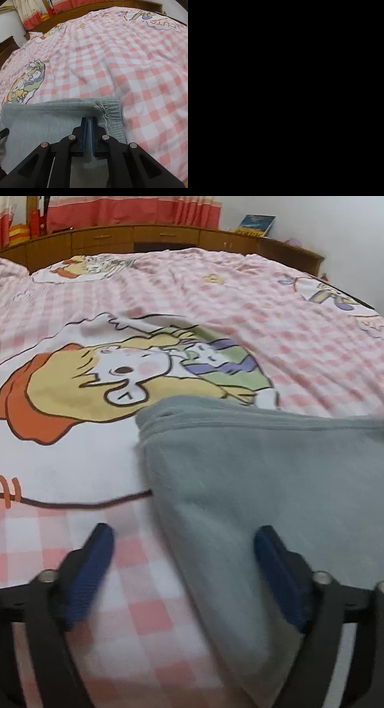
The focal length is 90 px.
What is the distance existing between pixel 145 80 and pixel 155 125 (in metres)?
0.072

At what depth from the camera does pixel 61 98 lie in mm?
161

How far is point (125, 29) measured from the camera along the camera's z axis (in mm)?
246

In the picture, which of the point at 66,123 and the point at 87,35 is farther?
the point at 87,35

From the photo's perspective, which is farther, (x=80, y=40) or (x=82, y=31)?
(x=82, y=31)

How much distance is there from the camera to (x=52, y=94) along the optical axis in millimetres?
179

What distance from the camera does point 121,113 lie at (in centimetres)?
9.7

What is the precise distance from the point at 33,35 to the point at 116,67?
3.911 feet

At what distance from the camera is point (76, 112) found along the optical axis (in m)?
0.109

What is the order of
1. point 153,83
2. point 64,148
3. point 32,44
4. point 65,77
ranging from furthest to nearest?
point 32,44 > point 65,77 > point 153,83 > point 64,148

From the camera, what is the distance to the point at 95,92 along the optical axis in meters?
0.141

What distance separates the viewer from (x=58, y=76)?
20.4cm

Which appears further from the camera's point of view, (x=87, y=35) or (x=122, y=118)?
(x=87, y=35)

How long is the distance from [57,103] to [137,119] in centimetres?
10.7

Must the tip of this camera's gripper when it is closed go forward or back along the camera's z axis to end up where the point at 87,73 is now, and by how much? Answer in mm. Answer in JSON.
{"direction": "forward", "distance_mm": 44}

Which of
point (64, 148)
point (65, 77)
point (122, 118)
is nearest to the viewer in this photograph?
point (64, 148)

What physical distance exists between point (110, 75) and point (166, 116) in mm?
111

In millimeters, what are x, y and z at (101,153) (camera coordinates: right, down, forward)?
(7, 49, 61)

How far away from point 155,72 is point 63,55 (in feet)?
0.814

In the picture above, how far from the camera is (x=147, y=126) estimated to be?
89 millimetres

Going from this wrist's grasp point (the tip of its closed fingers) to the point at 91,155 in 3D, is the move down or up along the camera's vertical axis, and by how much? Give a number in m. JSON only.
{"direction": "down", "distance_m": 0.027}

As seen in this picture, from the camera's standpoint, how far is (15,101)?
0.571 feet

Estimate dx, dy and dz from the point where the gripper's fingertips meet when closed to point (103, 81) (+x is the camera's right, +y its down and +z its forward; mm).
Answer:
(20, -63, 18)

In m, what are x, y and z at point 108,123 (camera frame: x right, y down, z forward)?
(0.016, 0.032, 0.092)

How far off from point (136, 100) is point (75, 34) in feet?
1.246

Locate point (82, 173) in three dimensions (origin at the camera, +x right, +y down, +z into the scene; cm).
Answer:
(-1.4, 9.9, 7.7)

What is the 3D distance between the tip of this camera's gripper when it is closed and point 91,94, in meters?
0.043
